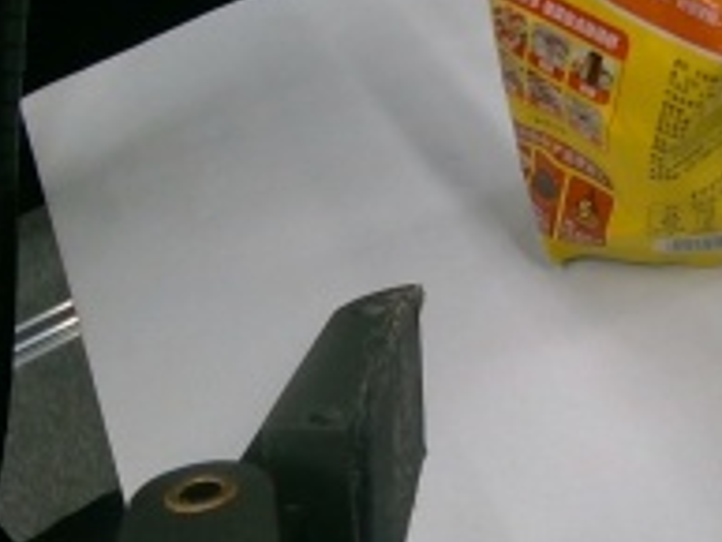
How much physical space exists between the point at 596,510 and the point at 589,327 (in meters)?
0.065

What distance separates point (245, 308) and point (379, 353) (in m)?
0.235

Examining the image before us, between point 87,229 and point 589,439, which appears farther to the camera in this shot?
point 87,229

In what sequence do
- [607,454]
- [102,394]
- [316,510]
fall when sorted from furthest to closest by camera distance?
[102,394] > [607,454] > [316,510]

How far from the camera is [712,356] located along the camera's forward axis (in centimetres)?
23.9

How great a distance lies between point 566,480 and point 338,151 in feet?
0.620

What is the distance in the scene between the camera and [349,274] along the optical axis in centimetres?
31.6

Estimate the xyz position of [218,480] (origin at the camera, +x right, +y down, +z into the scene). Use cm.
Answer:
(-1.2, 1.9, 7.6)

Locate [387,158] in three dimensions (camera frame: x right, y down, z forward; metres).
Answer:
(0.013, -0.047, 0.352)

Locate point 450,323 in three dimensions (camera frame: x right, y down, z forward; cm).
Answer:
(3.2, 1.8, 28.4)

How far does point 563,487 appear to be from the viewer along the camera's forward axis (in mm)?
229

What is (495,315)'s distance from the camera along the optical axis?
279 mm

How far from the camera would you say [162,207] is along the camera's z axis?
0.374 meters

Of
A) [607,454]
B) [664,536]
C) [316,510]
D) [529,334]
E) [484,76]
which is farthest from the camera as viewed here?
[484,76]

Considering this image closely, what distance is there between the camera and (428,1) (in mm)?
421

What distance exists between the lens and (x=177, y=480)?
7.7 cm

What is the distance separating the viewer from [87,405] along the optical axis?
1.186m

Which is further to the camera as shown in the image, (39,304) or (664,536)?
(39,304)

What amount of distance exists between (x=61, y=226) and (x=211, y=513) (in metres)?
0.338

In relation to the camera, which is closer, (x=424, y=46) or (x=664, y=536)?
(x=664, y=536)

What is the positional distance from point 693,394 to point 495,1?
132 mm

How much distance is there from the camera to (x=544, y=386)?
0.254m

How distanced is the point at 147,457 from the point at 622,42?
20.4cm
